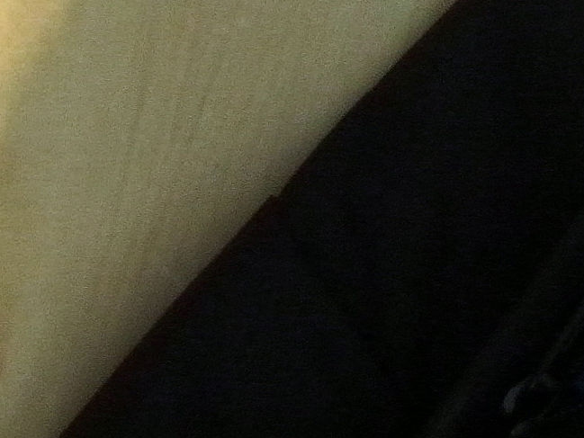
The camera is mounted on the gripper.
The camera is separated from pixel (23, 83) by 24.6 centimeters.
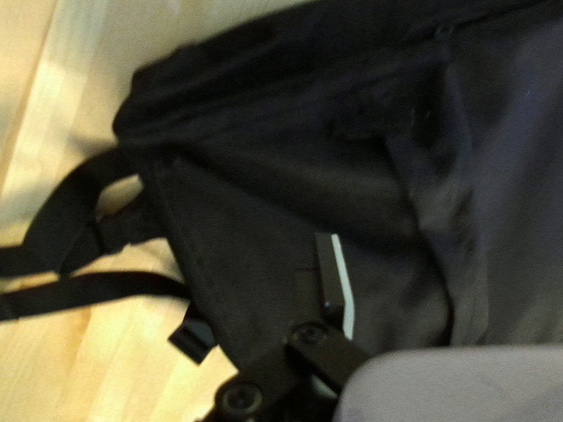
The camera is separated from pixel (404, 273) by 28.1 centimeters.
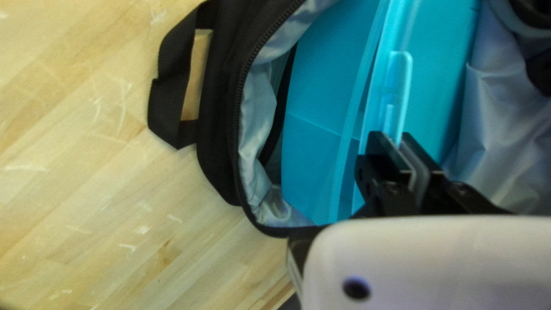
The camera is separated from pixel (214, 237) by 35.5 centimeters.
